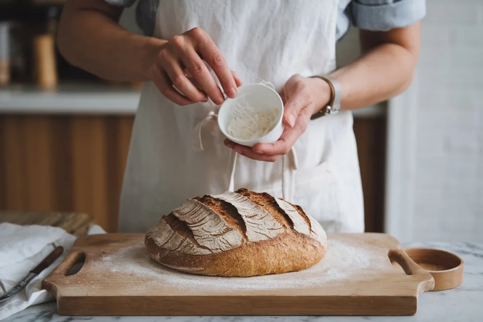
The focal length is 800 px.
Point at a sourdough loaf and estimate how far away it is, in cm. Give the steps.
Position in the image: (236, 236)
Edge pixels: (146, 236), (324, 235)
Size in pixels = √((324 − 146)² + (236 − 235)²) = 178 px
Physical size ≈ 25.5 cm
Depth = focal length × physical size ÷ size in pixels = 800 × 25.5 ÷ 178 = 114.6 cm
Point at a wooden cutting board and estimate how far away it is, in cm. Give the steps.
Position in the image: (268, 294)
Edge pixels: (42, 285), (434, 282)
Size in pixels = √((434 − 42)² + (285 − 282)²) = 392 px
Physical size ≈ 53.0 cm
Depth = focal length × physical size ÷ size in pixels = 800 × 53.0 ÷ 392 = 108.2 cm
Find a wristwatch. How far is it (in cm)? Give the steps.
Position in the image: (333, 98)
Edge pixels: (326, 114), (334, 78)
Size in pixels = √((334 − 326)² + (114 − 78)²) = 37 px
Physical size ≈ 6.0 cm
Depth = focal length × physical size ÷ size in pixels = 800 × 6.0 ÷ 37 = 129.7 cm
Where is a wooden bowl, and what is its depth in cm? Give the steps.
Position in the image: (439, 266)
Edge pixels: (409, 248), (462, 281)
Size in pixels = √((462 − 409)² + (281 − 248)²) = 62 px
Physical size ≈ 9.4 cm
Depth = focal length × physical size ÷ size in pixels = 800 × 9.4 ÷ 62 = 121.3 cm
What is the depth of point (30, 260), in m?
1.197
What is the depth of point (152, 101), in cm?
134.3
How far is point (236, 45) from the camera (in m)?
1.269
